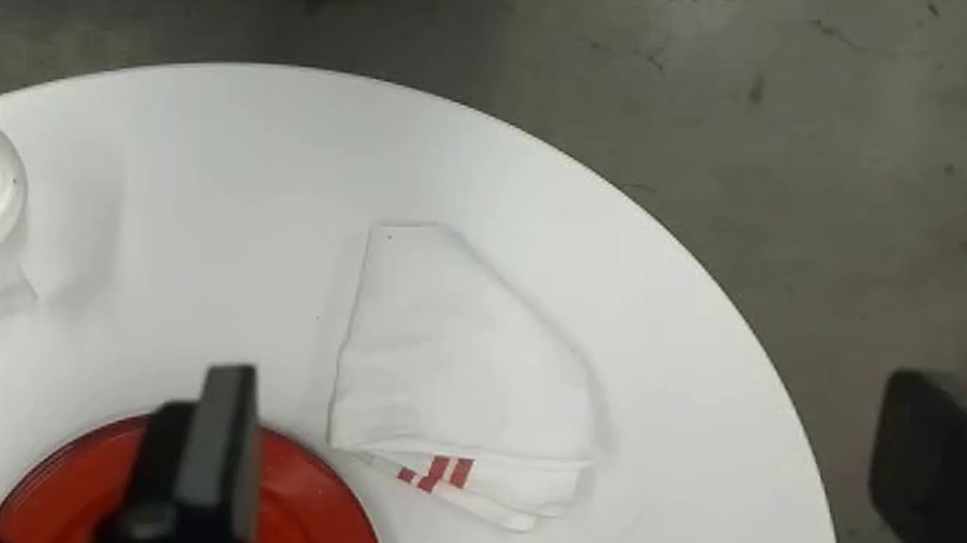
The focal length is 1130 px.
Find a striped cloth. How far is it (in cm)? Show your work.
Location: (463, 357)
Opposite edges: (419, 489), (513, 287)
Size in pixels = √((513 − 419)² + (489 − 287)²) = 223 px
Real size ≈ 14.7 cm
Depth = focal length × real size / size in pixels = 1130 × 14.7 / 223 = 74.5 cm
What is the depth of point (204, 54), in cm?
145.1
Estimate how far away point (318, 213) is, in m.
0.713
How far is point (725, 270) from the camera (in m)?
1.668
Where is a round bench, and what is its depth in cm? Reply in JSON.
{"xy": [227, 162], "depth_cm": 69.8}
